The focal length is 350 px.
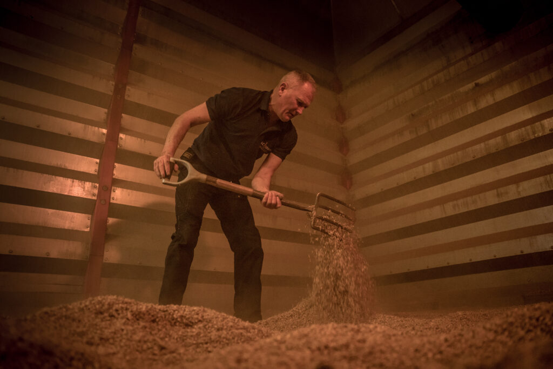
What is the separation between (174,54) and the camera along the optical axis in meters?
3.73

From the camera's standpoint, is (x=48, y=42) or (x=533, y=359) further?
(x=48, y=42)

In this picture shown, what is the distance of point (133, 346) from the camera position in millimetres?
1300

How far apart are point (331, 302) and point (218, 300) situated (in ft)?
4.14

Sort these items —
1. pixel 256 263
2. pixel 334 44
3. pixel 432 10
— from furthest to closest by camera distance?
pixel 334 44 > pixel 432 10 > pixel 256 263

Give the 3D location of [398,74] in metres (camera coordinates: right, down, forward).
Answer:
(1.55, -1.39, 4.43)

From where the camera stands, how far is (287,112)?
2.65m

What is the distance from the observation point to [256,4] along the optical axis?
4621mm

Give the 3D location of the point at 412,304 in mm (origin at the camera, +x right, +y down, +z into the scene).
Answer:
(1404, 1239, 3600)

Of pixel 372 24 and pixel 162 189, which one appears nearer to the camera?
pixel 162 189

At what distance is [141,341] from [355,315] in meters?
1.46

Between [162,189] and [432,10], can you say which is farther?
[432,10]

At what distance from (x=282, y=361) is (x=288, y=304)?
265cm

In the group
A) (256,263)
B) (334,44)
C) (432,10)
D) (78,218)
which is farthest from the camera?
(334,44)

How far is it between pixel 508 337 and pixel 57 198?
3.05m

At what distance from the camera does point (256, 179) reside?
2877 millimetres

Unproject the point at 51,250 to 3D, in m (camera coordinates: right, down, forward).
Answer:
(-1.73, 0.51, 2.68)

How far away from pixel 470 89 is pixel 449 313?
2.25 metres

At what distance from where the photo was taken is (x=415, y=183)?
12.6ft

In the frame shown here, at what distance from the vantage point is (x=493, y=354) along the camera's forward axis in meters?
1.07

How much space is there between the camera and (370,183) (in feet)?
14.1

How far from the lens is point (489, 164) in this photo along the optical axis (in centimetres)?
331

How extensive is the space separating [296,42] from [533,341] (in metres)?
4.55
